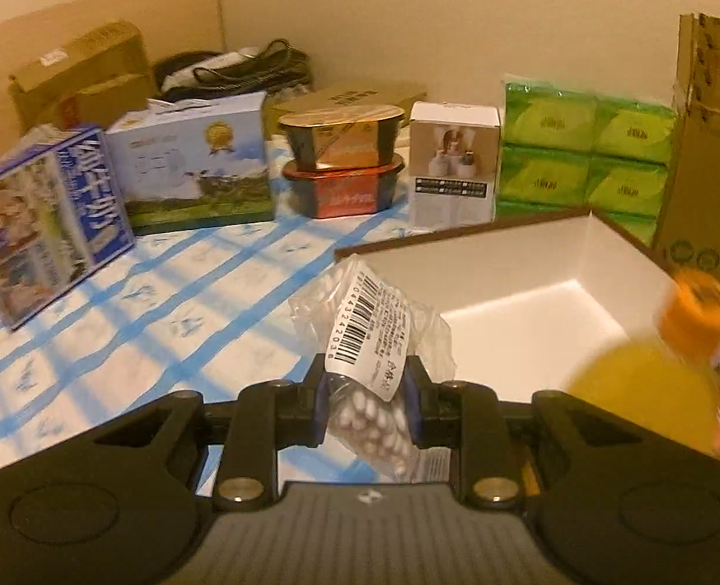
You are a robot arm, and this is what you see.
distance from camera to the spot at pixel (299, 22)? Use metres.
roughly 1.289 metres

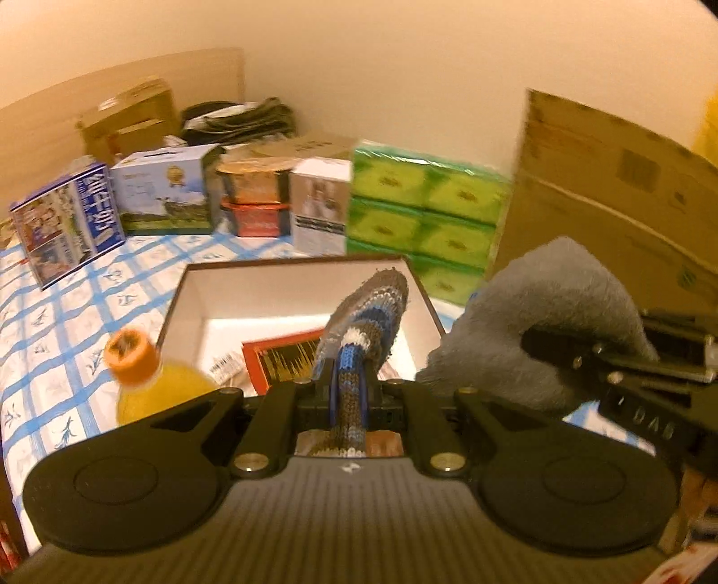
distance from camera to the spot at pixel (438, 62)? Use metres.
roughly 0.896 metres

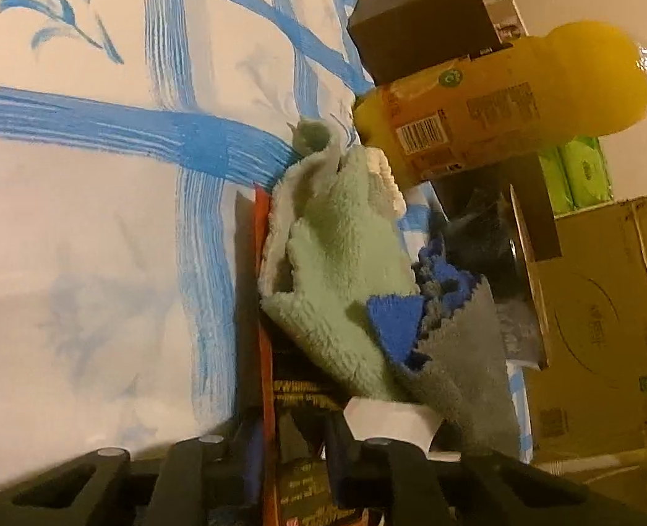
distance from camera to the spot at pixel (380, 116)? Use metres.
roughly 0.332 metres

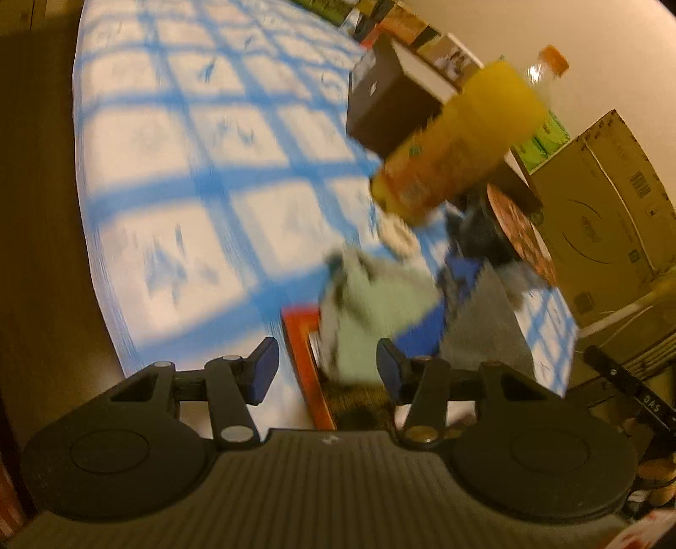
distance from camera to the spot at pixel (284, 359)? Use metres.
roughly 0.211 metres

